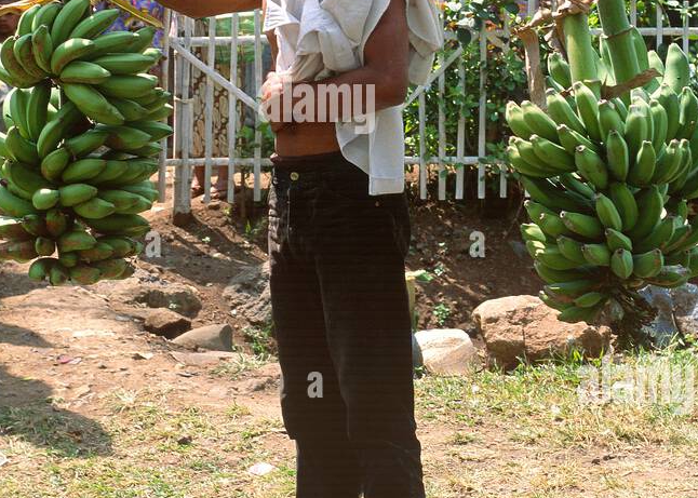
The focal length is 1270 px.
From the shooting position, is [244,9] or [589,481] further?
[589,481]

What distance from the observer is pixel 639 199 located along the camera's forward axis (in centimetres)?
285

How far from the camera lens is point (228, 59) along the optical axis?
799cm

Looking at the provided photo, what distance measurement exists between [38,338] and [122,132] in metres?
3.34

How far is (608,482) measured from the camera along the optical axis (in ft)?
15.9

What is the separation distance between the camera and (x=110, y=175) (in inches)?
121

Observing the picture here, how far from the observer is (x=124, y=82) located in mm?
3079

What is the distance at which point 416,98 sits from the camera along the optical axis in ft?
25.4

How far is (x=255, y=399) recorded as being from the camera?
227 inches

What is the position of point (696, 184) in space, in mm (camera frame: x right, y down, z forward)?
(800, -150, 2952)

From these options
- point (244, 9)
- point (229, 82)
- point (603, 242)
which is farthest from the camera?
point (229, 82)

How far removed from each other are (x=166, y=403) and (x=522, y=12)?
350 cm

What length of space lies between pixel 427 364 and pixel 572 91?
3.66 meters

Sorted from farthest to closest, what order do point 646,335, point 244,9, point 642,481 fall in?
point 646,335
point 642,481
point 244,9

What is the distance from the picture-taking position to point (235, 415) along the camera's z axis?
18.0 feet

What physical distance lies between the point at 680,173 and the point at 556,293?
1.29ft

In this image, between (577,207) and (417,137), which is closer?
(577,207)

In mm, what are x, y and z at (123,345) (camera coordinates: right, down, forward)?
(-1095, 465, 6209)

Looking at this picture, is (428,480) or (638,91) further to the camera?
(428,480)

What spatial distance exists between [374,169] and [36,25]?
0.91 meters

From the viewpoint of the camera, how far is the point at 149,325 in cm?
656

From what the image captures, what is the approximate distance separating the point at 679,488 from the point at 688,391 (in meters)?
0.97

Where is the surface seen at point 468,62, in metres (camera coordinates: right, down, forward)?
(0.72, -1.13, 7.69)
